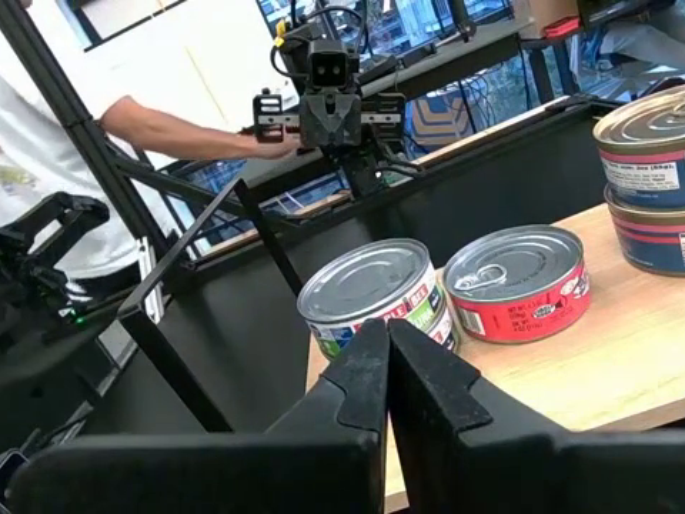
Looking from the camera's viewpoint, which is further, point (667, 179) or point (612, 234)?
point (612, 234)

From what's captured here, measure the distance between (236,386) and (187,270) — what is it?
0.392 meters

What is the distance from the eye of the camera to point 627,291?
10.43 inches

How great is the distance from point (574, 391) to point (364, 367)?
0.187m

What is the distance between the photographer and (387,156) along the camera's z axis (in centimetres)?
74.4

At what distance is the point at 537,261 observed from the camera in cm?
26.9

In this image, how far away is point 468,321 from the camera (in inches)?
11.09

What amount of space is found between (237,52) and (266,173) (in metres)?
2.143

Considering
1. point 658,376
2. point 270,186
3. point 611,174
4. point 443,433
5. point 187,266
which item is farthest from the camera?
point 270,186

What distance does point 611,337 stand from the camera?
24.1 cm

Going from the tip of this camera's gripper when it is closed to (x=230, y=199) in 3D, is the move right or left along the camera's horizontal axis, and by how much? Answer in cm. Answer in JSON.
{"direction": "left", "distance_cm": 9.5}

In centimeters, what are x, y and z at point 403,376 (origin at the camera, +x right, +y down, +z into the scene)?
(1.1, 2.2, 8.4)

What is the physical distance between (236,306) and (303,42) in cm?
34.9

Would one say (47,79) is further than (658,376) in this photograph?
Yes

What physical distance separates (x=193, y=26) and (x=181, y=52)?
17.2cm

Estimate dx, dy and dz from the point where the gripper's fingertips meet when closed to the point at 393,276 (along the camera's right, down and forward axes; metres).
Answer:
(0.017, -0.008, 0.152)

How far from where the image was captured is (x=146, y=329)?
0.174 metres

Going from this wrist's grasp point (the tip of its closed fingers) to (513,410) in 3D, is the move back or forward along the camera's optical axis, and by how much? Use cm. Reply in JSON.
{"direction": "back", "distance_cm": 4.6}

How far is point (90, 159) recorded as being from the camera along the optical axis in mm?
682

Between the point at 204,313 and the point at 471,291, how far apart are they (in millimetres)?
458

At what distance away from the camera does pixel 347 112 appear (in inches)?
21.45

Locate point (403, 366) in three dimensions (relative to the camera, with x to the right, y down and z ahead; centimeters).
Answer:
(1.1, 2.0, 8.3)

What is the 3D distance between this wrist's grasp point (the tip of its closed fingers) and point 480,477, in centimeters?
5.8

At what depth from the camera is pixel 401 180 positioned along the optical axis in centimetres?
74.9

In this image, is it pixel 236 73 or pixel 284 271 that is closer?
pixel 284 271

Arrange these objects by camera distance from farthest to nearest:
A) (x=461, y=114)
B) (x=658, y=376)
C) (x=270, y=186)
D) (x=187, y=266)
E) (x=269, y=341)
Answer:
(x=461, y=114) → (x=270, y=186) → (x=187, y=266) → (x=269, y=341) → (x=658, y=376)

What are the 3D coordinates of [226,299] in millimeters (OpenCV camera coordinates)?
(-165, 60, 656)
